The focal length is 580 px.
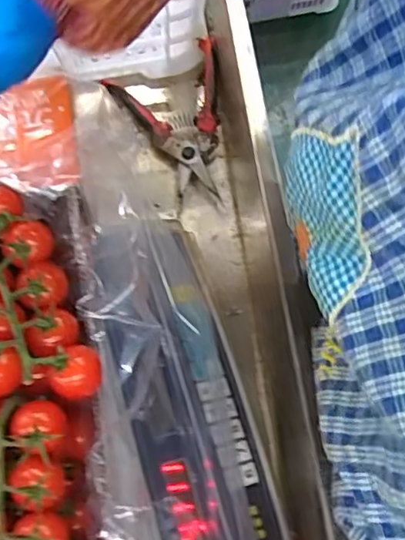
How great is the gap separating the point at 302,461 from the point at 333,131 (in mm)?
336

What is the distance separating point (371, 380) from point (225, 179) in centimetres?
40.1

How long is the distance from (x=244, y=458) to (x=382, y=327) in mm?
273

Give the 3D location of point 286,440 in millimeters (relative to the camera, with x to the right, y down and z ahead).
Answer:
(67, 135, 480)

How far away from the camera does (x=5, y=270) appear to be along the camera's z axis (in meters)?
0.32

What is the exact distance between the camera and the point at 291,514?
448 millimetres

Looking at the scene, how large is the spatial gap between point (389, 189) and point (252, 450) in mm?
318

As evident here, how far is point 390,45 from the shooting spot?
20.1 centimetres

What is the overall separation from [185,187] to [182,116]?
7.5cm

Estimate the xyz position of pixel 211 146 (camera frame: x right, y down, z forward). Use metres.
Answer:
(0.008, -0.124, 0.570)

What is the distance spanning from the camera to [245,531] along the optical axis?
0.42m

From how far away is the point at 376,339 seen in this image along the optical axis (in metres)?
0.20

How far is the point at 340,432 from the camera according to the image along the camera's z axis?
26.7cm

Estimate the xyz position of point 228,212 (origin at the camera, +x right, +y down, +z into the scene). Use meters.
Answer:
(0.024, -0.058, 0.566)

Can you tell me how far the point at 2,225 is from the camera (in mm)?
324

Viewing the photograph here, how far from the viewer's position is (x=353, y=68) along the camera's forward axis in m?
0.22

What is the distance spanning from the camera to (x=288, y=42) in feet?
5.41

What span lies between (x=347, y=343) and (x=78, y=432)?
196mm
